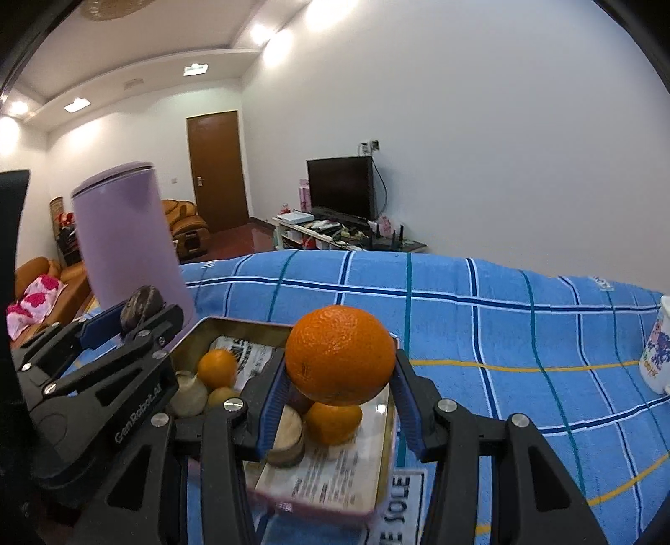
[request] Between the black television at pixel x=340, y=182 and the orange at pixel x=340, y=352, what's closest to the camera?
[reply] the orange
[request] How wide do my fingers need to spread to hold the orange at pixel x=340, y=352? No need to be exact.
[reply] It measures about 45 mm.
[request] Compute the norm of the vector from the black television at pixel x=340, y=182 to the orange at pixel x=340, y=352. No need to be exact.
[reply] Roughly 1876 mm in a straight line.
